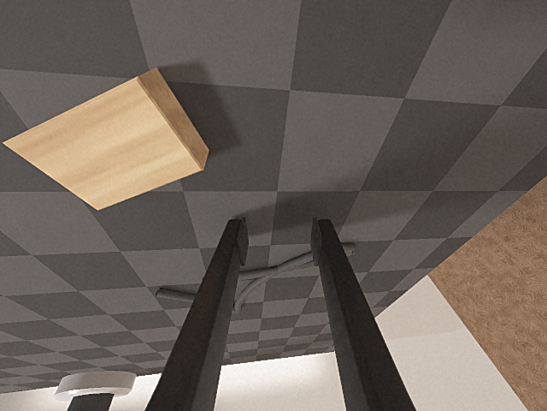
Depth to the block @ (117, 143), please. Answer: 5.3 cm.
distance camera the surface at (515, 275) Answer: 34.6 cm.
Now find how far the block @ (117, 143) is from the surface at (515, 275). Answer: 57.3 cm.
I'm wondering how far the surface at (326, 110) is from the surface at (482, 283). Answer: 55.4 cm.
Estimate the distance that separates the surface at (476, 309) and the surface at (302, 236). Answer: 53.6 cm.
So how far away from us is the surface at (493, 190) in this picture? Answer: 10.6 cm.
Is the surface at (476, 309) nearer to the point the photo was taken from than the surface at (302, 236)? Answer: No.
